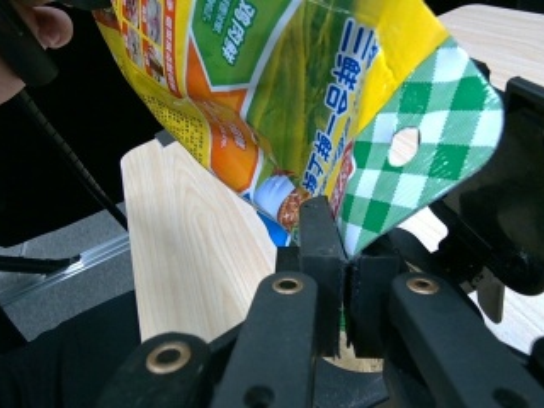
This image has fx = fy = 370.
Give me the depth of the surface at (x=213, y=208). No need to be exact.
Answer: That's 37 centimeters.
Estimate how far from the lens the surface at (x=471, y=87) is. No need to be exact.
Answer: 6 centimeters from the camera.
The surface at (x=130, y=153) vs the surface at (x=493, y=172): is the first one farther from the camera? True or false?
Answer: true
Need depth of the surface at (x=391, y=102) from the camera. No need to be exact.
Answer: Maybe 8 centimeters.
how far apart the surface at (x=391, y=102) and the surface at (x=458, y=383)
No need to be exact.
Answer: I get 6 centimeters.
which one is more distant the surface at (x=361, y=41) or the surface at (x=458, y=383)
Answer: Probably the surface at (x=361, y=41).
